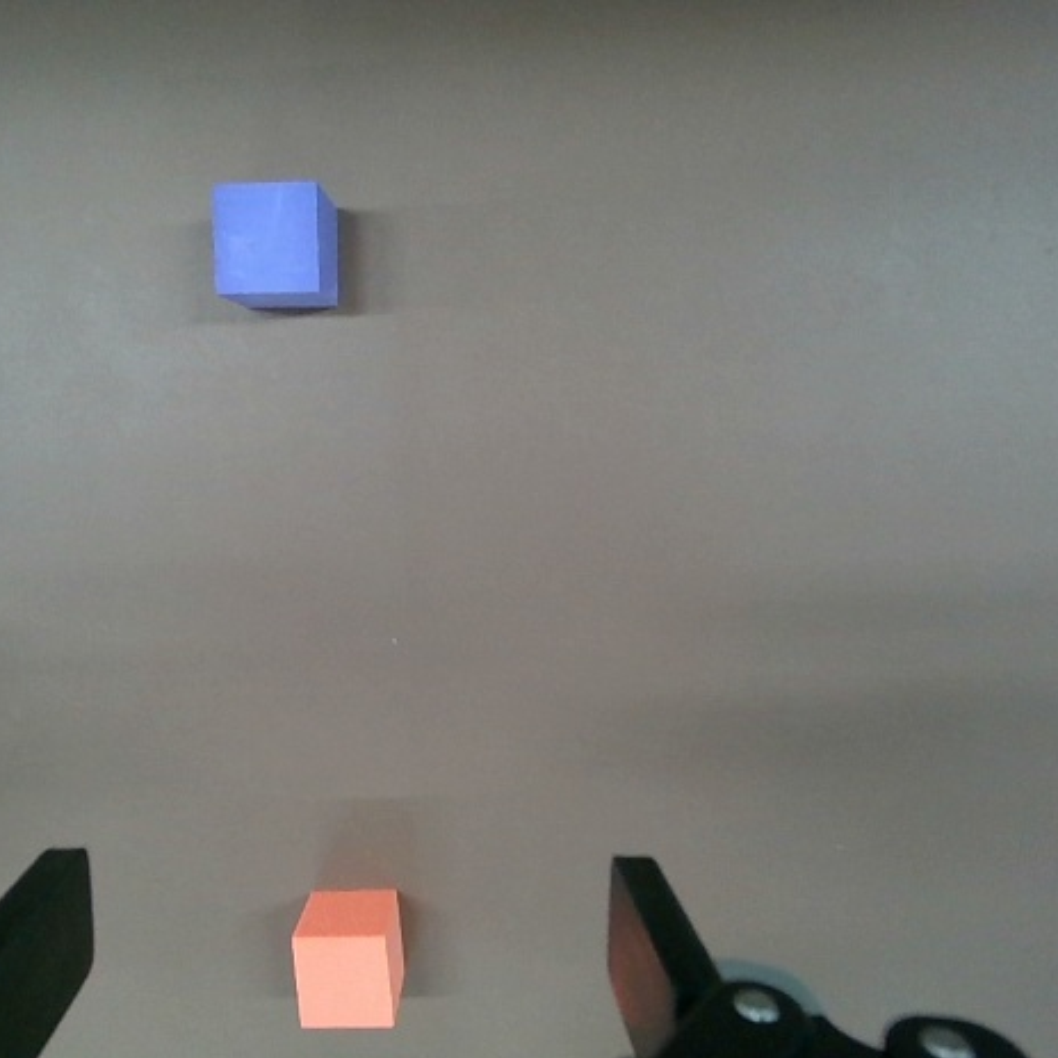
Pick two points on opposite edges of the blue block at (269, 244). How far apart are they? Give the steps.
Physical span ≈ 6.9 cm
Opposite edges: (216, 247), (337, 242)
Apparent span = sqrt((337 - 216)^2 + (247 - 242)^2) = 121 px
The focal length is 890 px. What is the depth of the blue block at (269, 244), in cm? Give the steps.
Distance = focal length * physical span / apparent span = 890 * 6.9 / 121 = 50.8 cm
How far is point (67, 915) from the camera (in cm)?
14.1
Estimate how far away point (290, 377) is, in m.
0.56
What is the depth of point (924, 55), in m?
0.50
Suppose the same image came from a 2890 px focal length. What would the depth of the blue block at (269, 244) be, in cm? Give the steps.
Distance = focal length * physical span / apparent span = 2890 * 6.9 / 121 = 164.8 cm
